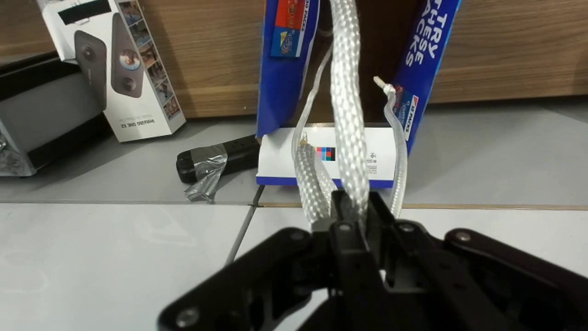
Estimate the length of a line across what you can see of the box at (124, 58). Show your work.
Actual size ≈ 12.7 cm
Edges: (84, 75), (155, 46)
Size in pixels = √((155 − 84)² + (75 − 46)²) = 77 px
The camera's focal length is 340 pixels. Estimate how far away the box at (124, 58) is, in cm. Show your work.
Depth = focal length × actual size / size in pixels = 340 × 12.7 / 77 = 56.1 cm
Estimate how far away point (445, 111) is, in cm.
57.6
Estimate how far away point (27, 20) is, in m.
0.594
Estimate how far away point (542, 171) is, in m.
0.406
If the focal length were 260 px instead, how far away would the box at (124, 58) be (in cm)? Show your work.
Depth = focal length × actual size / size in pixels = 260 × 12.7 / 77 = 42.9 cm
